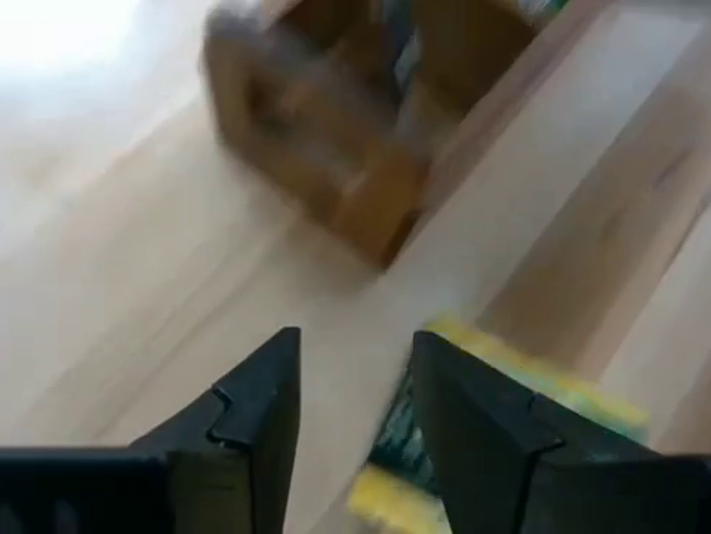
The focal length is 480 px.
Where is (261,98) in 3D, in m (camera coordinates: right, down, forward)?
(-0.029, -0.051, 0.144)

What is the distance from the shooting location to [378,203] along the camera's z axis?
14.7 cm

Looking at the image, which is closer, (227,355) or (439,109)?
(227,355)

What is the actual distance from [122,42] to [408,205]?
0.463ft

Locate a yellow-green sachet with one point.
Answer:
[476,341]

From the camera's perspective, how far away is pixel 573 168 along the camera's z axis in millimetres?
198

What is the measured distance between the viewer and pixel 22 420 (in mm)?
139

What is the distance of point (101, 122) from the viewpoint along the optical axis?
17.6cm

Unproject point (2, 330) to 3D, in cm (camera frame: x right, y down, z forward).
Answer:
(-11.5, 2.0, 14.6)

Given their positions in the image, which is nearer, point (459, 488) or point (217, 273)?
point (459, 488)

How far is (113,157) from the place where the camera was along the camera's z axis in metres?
0.172

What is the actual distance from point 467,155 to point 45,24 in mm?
180

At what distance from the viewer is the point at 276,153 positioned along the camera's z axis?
0.530 feet

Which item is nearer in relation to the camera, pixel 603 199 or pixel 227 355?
pixel 227 355

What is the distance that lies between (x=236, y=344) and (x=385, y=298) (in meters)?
0.053

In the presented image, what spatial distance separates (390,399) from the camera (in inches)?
6.19

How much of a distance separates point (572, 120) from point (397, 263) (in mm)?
101

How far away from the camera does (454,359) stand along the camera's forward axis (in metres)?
0.088
